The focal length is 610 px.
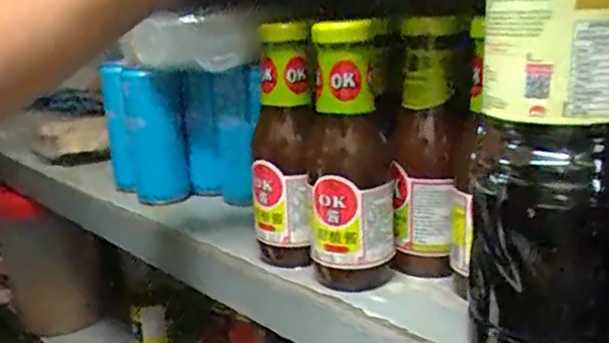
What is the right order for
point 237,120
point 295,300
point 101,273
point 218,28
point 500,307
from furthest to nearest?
1. point 101,273
2. point 237,120
3. point 218,28
4. point 295,300
5. point 500,307

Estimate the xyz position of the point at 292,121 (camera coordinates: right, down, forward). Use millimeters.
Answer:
(-9, -36, 433)

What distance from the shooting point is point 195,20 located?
0.524 metres

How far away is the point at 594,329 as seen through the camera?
11.62 inches

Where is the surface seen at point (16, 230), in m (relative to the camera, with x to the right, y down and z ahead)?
(-0.445, 0.092, 0.936)

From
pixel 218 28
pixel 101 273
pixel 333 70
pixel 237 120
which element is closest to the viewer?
pixel 333 70

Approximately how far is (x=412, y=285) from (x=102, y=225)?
0.371 m

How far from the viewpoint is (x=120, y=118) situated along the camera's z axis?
2.047 ft

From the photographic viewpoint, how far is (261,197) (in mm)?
456

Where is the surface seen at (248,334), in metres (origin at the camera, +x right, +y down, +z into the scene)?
(-0.067, 0.195, 0.725)

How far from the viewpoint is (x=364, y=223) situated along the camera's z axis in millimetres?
408

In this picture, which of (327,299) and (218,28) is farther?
(218,28)

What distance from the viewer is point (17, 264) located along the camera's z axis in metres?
0.943

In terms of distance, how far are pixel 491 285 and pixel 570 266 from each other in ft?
0.145

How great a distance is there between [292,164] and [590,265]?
214 mm

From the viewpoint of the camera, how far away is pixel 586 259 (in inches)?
11.32

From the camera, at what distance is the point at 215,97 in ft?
1.937

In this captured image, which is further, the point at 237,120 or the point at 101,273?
the point at 101,273

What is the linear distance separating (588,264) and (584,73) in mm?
93

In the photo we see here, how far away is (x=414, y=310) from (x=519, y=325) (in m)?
0.092

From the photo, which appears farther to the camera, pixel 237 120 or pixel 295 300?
pixel 237 120

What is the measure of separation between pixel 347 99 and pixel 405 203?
88 mm

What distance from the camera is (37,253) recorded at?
938mm
